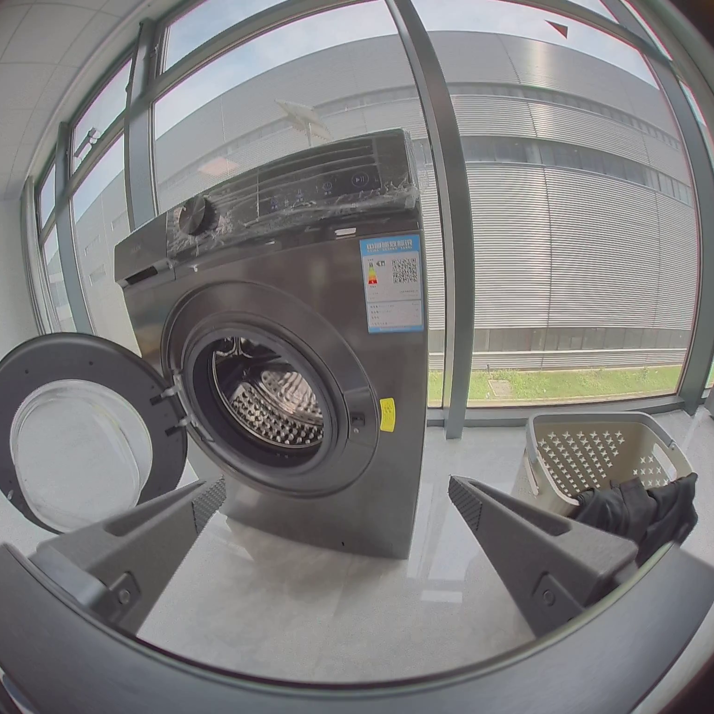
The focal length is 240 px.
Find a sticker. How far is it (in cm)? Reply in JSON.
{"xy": [390, 261], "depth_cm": 25.4}
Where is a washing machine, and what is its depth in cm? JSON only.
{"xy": [275, 296], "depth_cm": 31.1}
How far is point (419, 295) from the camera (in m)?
0.259
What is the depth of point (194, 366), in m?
0.420
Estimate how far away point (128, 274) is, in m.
0.375
